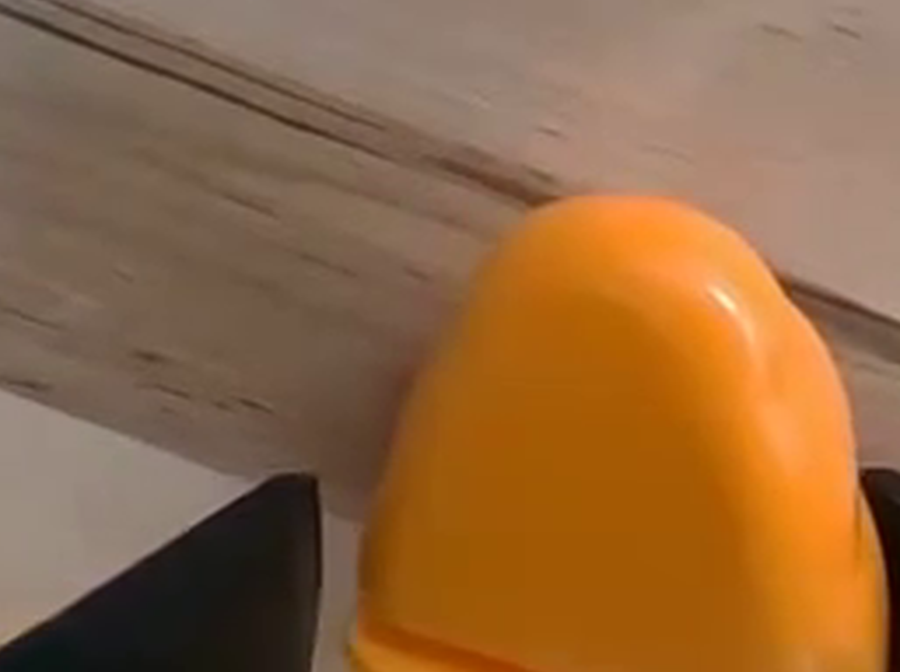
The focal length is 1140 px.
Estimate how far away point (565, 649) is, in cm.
8.8
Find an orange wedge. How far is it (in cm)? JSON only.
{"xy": [628, 498], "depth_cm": 8.4}
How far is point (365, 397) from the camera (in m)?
0.114
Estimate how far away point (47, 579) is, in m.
0.120
